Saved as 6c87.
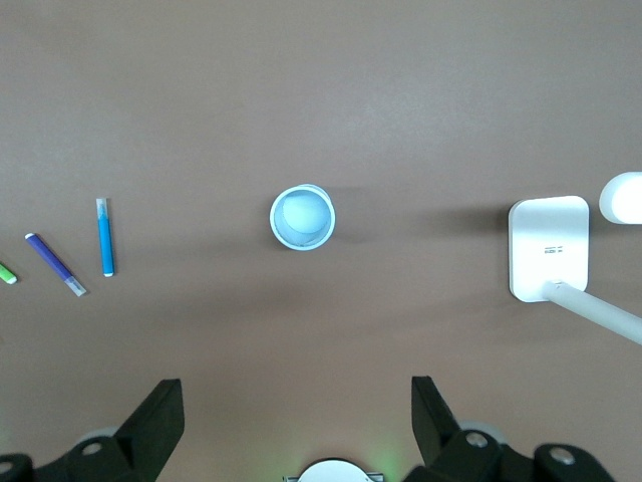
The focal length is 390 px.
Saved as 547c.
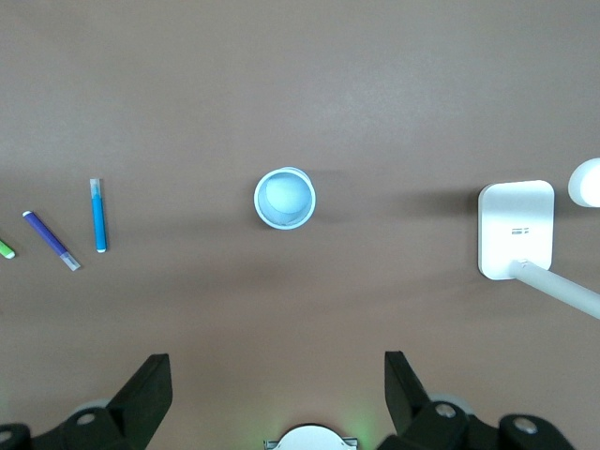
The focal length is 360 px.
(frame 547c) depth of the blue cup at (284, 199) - 621 millimetres
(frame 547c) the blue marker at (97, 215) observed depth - 637 millimetres
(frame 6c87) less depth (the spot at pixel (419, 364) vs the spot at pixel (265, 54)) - the spot at pixel (265, 54)
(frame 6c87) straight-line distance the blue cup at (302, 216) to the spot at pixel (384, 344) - 264 millimetres
